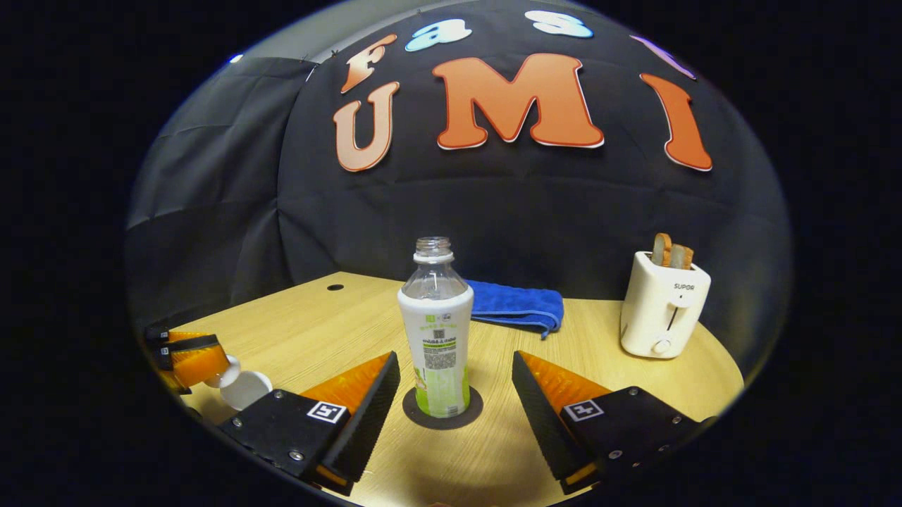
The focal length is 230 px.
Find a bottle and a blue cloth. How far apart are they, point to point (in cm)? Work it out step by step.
Bottle: pixel (437, 331), depth ≈ 15.0 cm
Blue cloth: pixel (518, 304), depth ≈ 40.4 cm
Offset in the image plane ≈ 13.7 cm
Depth offset = 40.4 - 15.0 = 25.4 cm
Distance = √(offset in the image plane² + depth offset²) = √(13.7² + 25.4²) = 28.9 cm
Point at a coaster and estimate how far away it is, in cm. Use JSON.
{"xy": [445, 422], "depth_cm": 18.6}
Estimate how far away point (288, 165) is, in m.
0.71
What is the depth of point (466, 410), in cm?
20.4
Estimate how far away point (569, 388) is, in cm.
8.6
